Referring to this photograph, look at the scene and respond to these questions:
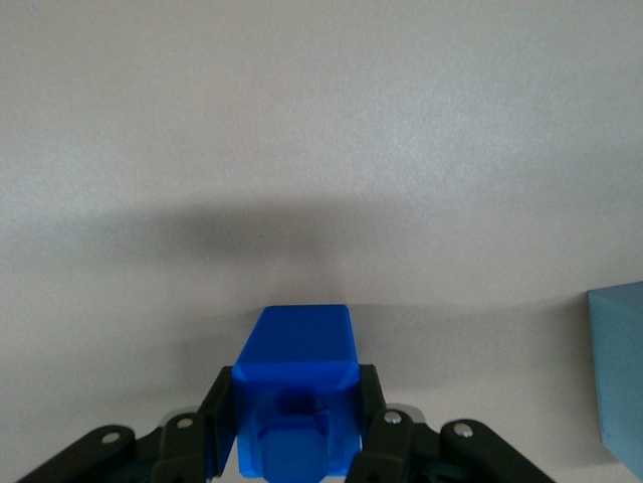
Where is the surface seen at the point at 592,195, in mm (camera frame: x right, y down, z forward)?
(137, -24, 197)

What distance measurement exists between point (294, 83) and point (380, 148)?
0.05 m

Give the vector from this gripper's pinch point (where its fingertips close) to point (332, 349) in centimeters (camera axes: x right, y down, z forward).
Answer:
(1.2, -1.1, -0.1)

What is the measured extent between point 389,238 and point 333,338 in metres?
0.06

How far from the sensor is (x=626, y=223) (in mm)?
199

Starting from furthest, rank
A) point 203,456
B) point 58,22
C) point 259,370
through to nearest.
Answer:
point 58,22
point 259,370
point 203,456

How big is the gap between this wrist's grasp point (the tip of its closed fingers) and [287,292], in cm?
5.9

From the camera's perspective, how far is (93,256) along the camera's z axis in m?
0.20

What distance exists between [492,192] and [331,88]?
98 millimetres

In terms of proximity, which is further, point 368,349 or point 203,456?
point 368,349

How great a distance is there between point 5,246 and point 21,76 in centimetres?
8.8

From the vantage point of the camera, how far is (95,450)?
0.10 meters

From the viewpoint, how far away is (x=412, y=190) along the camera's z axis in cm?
19.8

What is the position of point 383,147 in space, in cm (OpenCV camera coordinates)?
(2.9, -4.8, 19.5)

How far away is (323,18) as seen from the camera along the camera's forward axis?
0.612ft

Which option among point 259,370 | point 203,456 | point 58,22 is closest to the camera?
point 203,456

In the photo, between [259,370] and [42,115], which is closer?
[259,370]

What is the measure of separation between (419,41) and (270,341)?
15.8 centimetres

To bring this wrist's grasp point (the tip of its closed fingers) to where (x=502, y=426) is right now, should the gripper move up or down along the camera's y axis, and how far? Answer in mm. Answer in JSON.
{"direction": "down", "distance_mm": 50}

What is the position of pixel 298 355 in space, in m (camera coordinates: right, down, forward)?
(-0.010, 0.044, 0.150)

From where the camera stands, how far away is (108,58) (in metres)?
0.19

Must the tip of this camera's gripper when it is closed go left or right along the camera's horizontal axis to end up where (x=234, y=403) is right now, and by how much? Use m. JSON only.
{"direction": "left", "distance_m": 0.023}

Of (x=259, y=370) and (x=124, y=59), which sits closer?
(x=259, y=370)

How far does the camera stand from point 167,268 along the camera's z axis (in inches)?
8.09

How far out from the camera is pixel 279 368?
0.14m

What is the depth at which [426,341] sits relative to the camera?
0.687 feet

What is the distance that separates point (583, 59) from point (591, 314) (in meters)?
0.13
